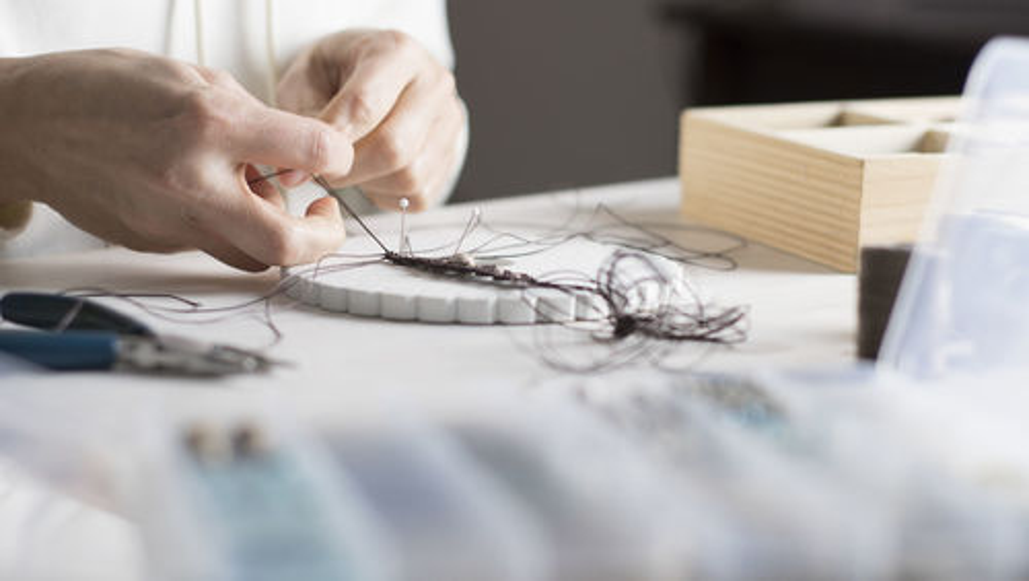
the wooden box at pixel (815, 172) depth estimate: 142 cm.
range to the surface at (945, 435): 97 cm.
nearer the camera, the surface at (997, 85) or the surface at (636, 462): The surface at (636, 462).
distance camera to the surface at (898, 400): 100 cm.
